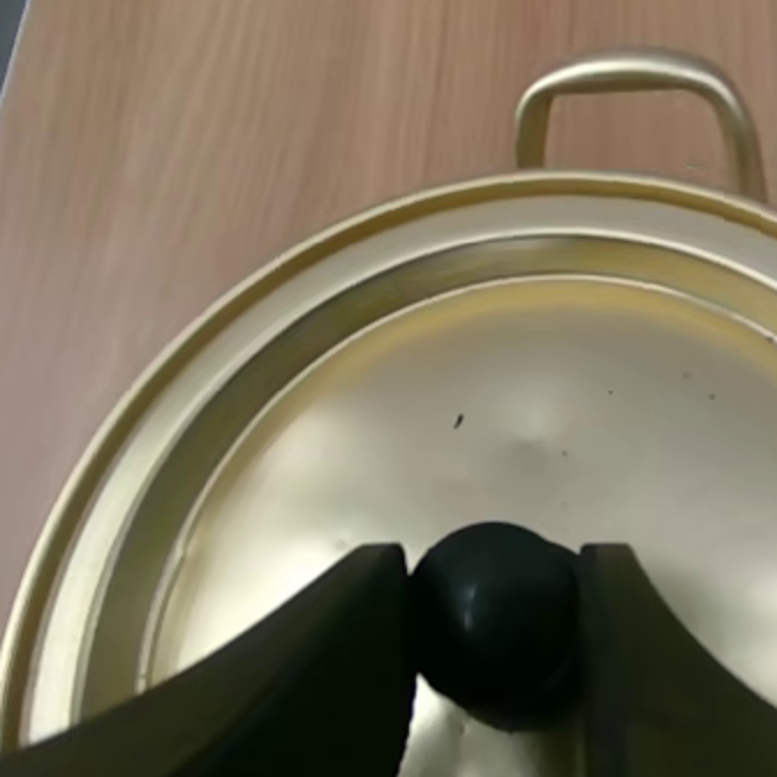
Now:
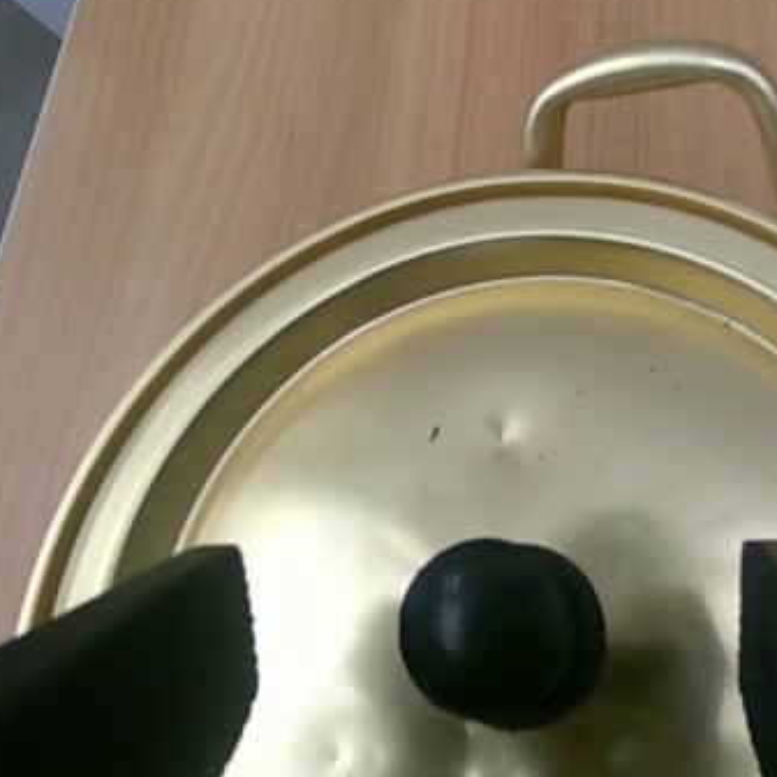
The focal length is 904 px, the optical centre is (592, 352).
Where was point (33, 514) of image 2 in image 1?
[18, 474]
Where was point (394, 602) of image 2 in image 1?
hidden
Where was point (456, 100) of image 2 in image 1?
[430, 85]
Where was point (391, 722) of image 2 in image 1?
hidden
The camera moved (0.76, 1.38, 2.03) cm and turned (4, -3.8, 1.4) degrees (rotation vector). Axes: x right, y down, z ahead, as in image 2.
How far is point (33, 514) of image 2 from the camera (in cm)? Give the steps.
In image 1: (18, 474)
Lens distortion: too large to triangulate
Estimated depth ~ 27.1 cm
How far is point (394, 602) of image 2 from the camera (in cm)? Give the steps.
In image 1: hidden, so can't triangulate
Estimated depth ~ 14.0 cm
